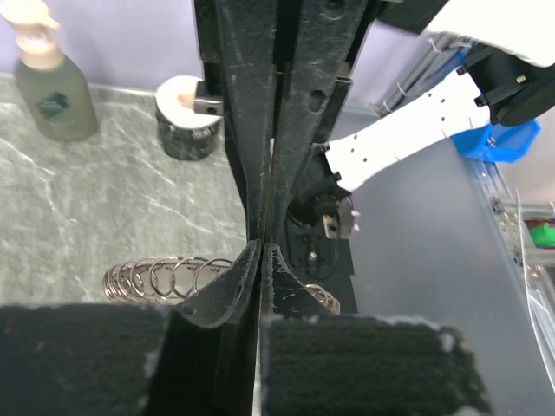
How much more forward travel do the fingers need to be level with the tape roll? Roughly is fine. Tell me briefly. Roughly 34 cm ahead of the tips.
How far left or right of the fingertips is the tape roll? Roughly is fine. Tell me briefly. 13 cm left to line up with the tape roll.
